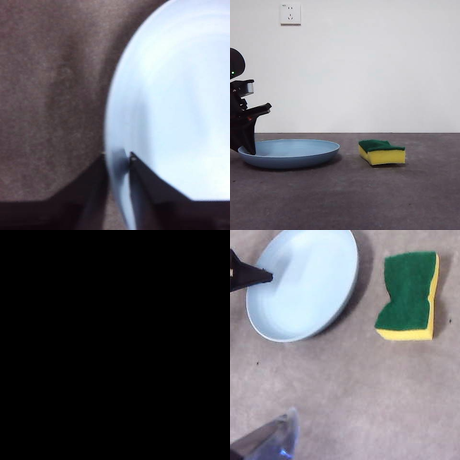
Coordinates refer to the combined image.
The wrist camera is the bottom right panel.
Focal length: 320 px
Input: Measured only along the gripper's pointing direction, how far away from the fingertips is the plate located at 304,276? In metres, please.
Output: Roughly 0.380 metres ahead of the tips.
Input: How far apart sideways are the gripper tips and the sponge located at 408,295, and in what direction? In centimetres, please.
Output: Roughly 2.1 centimetres right for the sponge located at 408,295.
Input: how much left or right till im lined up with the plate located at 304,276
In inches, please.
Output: For the plate located at 304,276: 5.1 inches left.
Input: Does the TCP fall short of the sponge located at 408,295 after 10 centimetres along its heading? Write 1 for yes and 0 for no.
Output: 1
